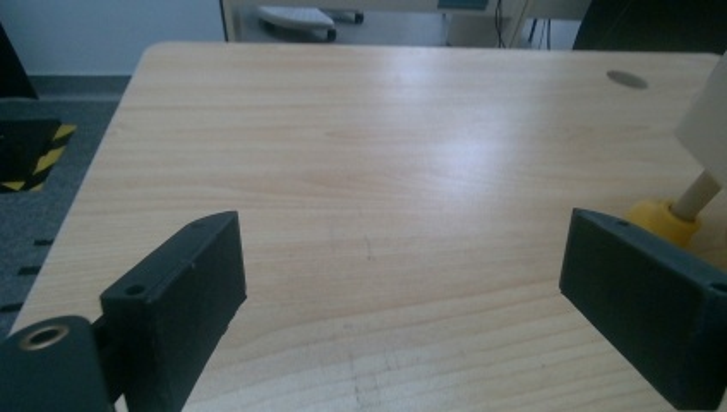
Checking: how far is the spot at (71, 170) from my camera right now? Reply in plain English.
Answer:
Roughly 41.5 in from the viewpoint.
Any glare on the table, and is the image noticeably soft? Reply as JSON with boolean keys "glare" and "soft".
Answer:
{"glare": true, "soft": true}
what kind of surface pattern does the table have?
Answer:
It has a light wood grain pattern with a few faint scuff marks.
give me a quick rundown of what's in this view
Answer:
Two dark gripper fingers are open over a mostly empty table, with a yellow and white object partly visible at the right edge. Behind the table there's another desk, some cables and a grey floor. Black and yellow hazard striping shows on the left.
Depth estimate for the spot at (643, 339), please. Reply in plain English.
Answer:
2.8 in, roughly.
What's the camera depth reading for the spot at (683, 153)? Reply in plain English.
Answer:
I'd say 13.3 in.
